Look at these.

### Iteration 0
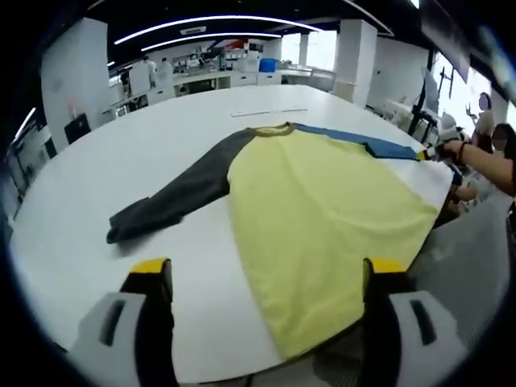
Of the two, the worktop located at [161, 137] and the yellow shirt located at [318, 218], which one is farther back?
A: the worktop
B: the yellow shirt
A: the worktop


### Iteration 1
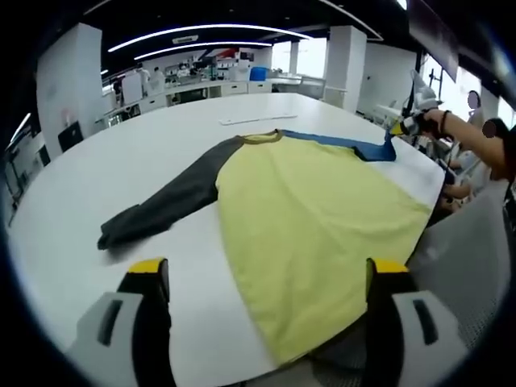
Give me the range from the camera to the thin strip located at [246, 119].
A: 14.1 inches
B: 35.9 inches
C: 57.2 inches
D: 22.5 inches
D: 22.5 inches


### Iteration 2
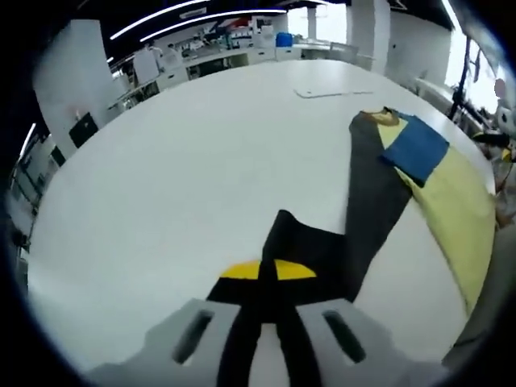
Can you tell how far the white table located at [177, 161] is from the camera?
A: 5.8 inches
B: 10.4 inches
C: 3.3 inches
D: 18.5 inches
B: 10.4 inches

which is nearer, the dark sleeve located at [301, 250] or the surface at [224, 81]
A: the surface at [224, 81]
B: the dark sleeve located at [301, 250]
B: the dark sleeve located at [301, 250]

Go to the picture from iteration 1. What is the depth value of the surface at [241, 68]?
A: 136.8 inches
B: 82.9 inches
B: 82.9 inches

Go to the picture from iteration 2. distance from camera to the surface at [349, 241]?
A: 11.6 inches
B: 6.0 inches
B: 6.0 inches


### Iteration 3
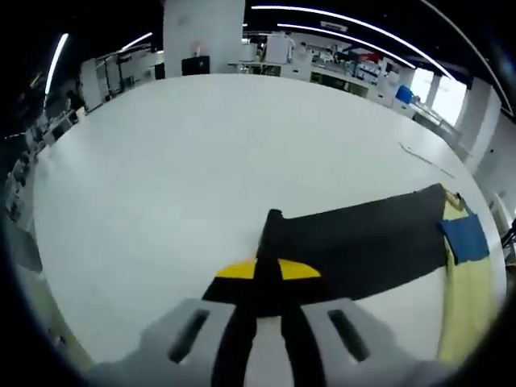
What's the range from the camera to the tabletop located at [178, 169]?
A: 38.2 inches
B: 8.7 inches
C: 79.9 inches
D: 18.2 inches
B: 8.7 inches

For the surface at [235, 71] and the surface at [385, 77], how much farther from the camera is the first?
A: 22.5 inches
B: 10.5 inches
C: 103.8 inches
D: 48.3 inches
A: 22.5 inches

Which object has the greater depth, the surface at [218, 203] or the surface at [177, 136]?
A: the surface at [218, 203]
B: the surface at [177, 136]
B: the surface at [177, 136]

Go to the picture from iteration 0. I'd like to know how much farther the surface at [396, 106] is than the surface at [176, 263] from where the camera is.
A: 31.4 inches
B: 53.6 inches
B: 53.6 inches

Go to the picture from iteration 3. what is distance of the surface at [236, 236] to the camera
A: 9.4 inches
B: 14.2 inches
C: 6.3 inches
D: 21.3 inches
C: 6.3 inches


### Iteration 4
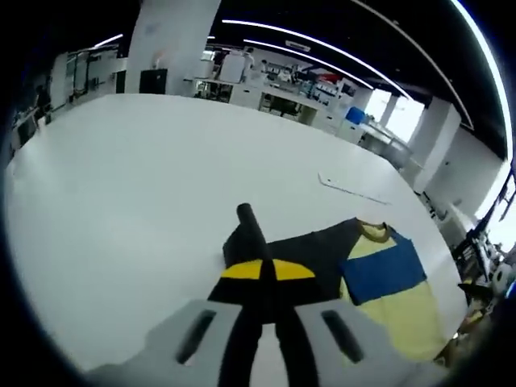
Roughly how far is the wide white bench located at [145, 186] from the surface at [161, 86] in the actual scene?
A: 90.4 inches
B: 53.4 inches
A: 90.4 inches


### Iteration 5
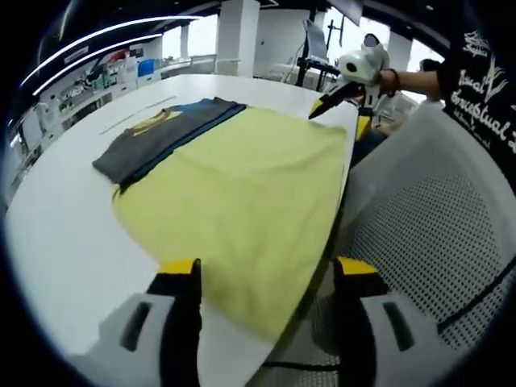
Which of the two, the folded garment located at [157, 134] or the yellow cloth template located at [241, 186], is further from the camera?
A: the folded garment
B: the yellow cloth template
A: the folded garment

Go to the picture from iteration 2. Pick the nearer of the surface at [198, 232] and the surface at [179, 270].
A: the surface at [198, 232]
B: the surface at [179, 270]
B: the surface at [179, 270]

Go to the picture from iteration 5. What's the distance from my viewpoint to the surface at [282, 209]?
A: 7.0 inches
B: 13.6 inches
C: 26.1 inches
A: 7.0 inches

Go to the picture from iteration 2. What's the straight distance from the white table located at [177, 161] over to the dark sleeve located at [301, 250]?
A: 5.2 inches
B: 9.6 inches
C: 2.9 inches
B: 9.6 inches

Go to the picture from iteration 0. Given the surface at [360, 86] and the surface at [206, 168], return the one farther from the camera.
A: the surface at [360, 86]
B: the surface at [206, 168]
A: the surface at [360, 86]

